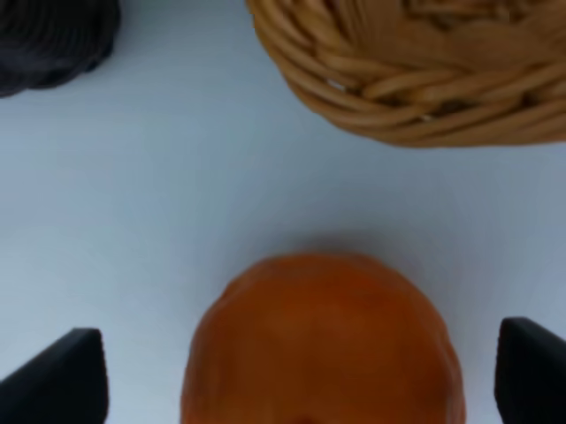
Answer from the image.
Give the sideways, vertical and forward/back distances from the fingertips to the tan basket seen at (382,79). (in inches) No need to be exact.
1 inch to the right, 2 inches up and 1 inch forward
